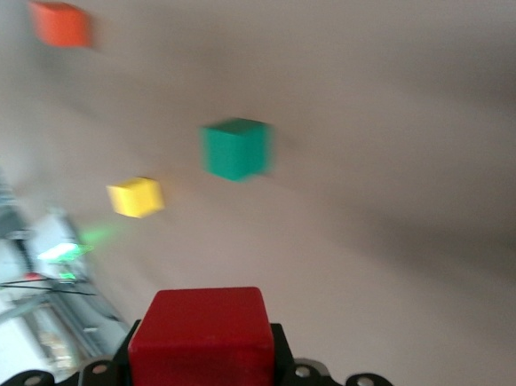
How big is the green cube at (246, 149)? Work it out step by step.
Actual span ≈ 6.8 cm
Edges: (203, 149), (270, 149)
Span in the image = 270 - 203 = 67 px
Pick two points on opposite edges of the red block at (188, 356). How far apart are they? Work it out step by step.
Actual span ≈ 5.1 cm
Edges: (130, 356), (273, 356)
Span in the image = 273 - 130 = 143 px
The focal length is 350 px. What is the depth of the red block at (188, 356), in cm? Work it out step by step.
Depth = focal length × actual span / span in the image = 350 × 5.1 / 143 = 12.5 cm
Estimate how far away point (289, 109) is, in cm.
32.0
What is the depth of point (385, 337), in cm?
33.9
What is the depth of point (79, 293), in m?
1.143
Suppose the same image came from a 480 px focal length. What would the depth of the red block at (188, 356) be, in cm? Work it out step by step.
Depth = focal length × actual span / span in the image = 480 × 5.1 / 143 = 17.1 cm
